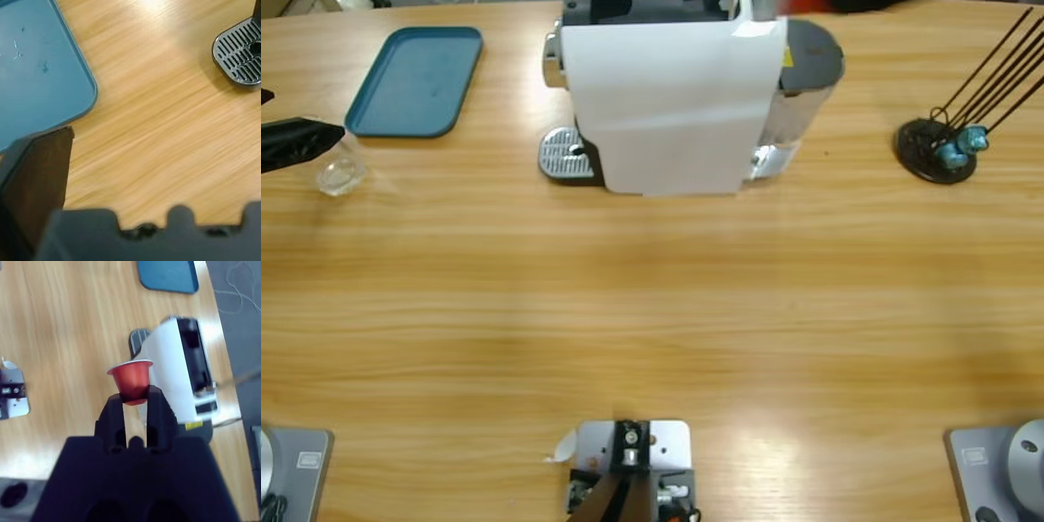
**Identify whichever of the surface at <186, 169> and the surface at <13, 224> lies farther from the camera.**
the surface at <186, 169>

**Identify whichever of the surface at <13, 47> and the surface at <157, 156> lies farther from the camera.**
the surface at <13, 47>

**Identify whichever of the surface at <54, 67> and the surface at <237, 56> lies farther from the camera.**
the surface at <54, 67>

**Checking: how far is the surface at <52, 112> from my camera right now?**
37.3 centimetres

